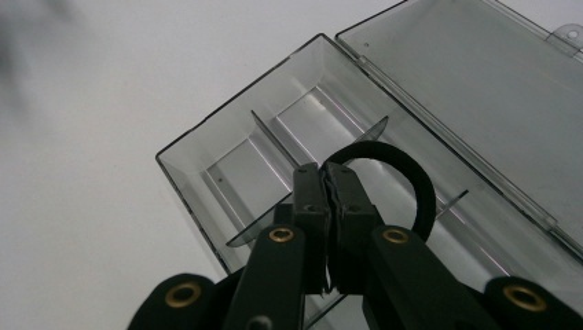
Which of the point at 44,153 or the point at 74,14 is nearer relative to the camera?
the point at 44,153

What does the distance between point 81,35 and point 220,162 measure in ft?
0.67

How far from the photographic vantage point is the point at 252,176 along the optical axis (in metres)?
0.20

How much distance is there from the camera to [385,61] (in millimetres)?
211

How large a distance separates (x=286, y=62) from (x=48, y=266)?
21.4 centimetres

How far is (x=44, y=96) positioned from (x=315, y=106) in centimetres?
24.1

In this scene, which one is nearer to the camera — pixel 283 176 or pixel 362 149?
pixel 362 149

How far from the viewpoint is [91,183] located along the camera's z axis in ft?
0.73

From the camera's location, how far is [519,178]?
0.564 feet

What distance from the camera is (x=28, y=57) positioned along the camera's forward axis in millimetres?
283

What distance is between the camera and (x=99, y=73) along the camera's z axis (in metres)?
0.26

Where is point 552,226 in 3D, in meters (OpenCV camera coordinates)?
(0.121, 0.028, 0.137)

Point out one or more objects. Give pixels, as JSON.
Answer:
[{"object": "open clear box", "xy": [227, 161]}, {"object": "black hair tie", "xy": [404, 171]}]

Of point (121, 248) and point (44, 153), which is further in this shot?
point (44, 153)

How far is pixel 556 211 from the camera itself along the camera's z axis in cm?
16.3

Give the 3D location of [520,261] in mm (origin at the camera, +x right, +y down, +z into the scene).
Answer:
(122, 52, 158)

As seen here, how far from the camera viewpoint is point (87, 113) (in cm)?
24.7

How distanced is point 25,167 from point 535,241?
1.172 ft
